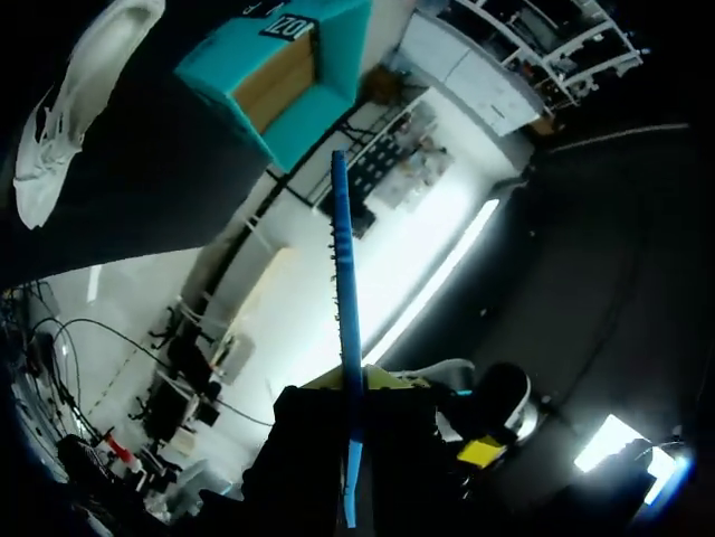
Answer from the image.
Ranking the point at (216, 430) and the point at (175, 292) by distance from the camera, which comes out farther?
The point at (216, 430).

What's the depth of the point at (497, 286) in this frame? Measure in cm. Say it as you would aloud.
Two hundred ninety centimetres.

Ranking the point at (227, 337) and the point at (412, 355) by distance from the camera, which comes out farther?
The point at (412, 355).

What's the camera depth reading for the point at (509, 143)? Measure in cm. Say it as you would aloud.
Two hundred fifty centimetres.

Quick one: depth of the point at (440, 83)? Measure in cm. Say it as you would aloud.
Two hundred nineteen centimetres.

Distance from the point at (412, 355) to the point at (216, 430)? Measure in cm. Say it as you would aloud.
Four hundred eight centimetres.

